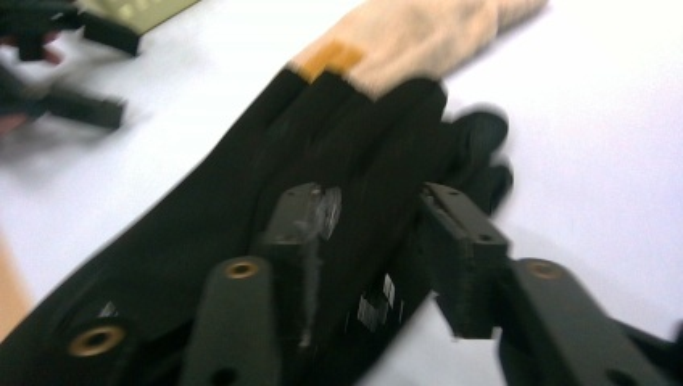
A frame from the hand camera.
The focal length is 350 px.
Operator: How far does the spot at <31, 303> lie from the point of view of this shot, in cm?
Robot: 17.5
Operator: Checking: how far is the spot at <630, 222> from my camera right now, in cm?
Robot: 14.6
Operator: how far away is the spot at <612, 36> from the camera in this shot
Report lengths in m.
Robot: 0.209
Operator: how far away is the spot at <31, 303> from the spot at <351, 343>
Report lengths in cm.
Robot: 16.9
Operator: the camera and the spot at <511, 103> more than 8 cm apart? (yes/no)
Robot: yes
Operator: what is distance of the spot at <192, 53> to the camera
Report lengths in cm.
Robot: 28.0
